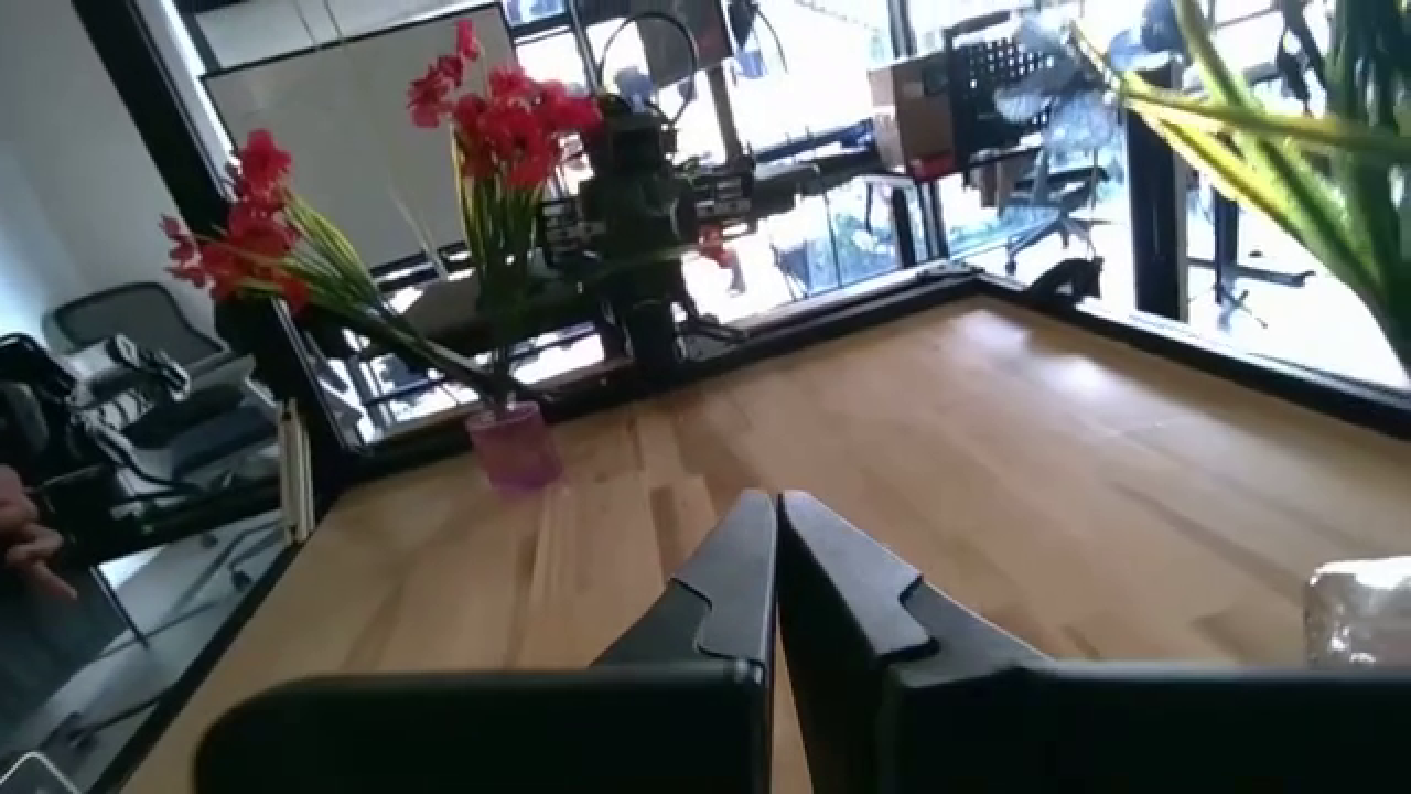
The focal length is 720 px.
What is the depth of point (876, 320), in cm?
80.1
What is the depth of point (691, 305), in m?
0.79
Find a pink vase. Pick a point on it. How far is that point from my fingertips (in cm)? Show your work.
Where the fingertips would meet: pixel (788, 519), depth ≈ 10.9 cm
Pink vase: pixel (512, 437), depth ≈ 60.7 cm
Forward = object depth - fingertip depth = 60.7 - 10.9 = 49.8 cm
Right of the fingertips ≈ -18.5 cm
Down from the fingertips ≈ 1.6 cm
Total distance = sqrt(forward^2 + right^2 + down^2) = sqrt(49.8^2 + (-18.5)^2 + 1.6^2) = 53.1 cm
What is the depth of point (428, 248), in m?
3.15
